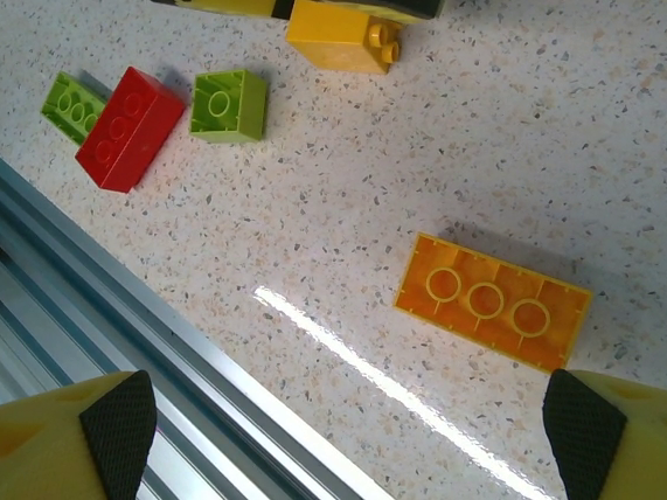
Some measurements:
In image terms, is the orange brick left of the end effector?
Nope

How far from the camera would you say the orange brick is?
Depth: 16.5 cm.

